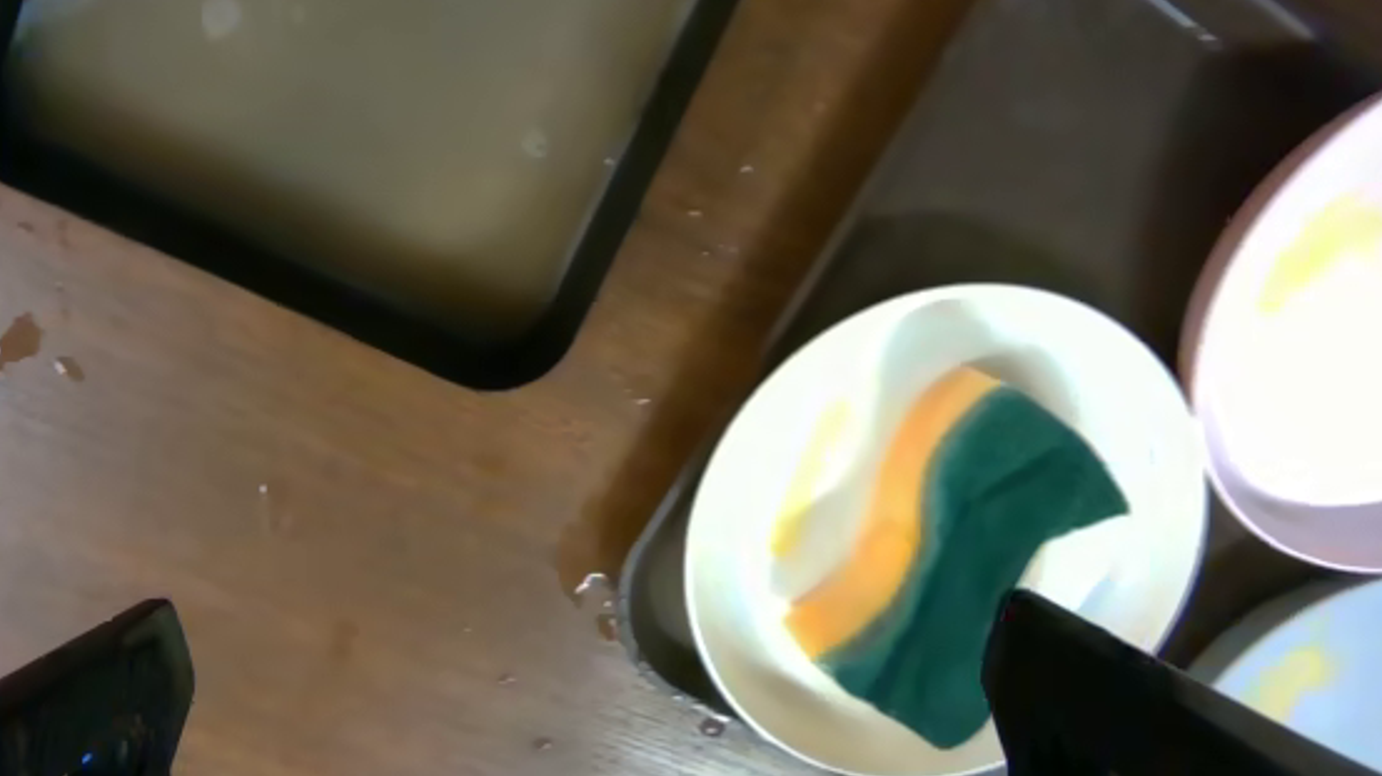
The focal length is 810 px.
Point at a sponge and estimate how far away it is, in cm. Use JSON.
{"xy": [994, 480], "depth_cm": 25.9}
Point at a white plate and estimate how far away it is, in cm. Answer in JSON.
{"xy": [1016, 330], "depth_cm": 27.7}
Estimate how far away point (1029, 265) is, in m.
0.283
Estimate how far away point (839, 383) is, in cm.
28.0
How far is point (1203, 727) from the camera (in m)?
0.064
